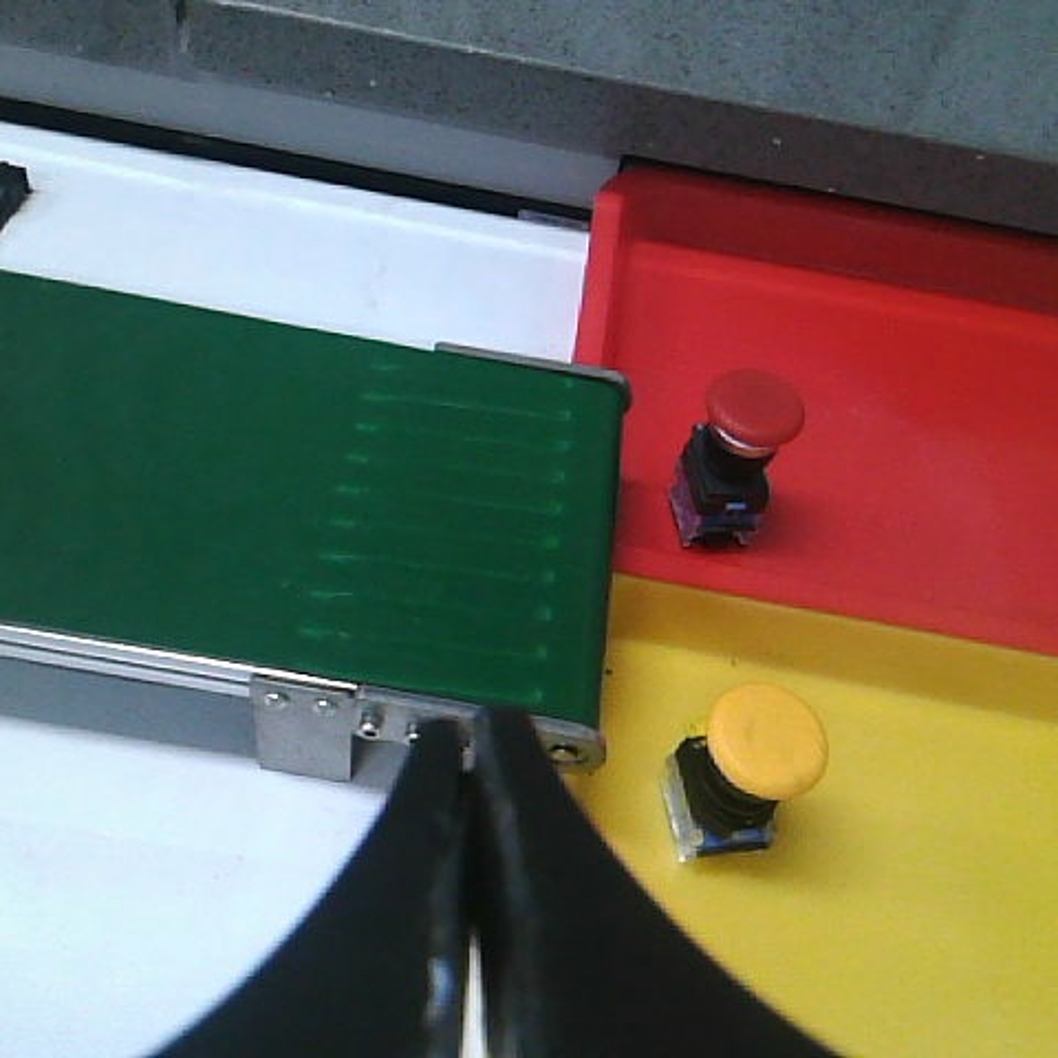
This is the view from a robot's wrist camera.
Q: Edge to edge, how wide is the red button @ (757, 408)?
(1) 36 mm (2) 75 mm (3) 326 mm (4) 157 mm
A: (1) 36 mm
Q: With the gripper opened to 70 mm, will the yellow button @ (768, 739) fit between the fingers?
(1) No (2) Yes
A: (2) Yes
Q: Between the yellow button @ (768, 739) and the red button @ (757, 408), which is further from where the shot was taken?
(1) the yellow button (2) the red button
A: (2) the red button
Q: What's the depth to the yellow tray @ (968, 893)?
(1) 781 mm (2) 388 mm
A: (2) 388 mm
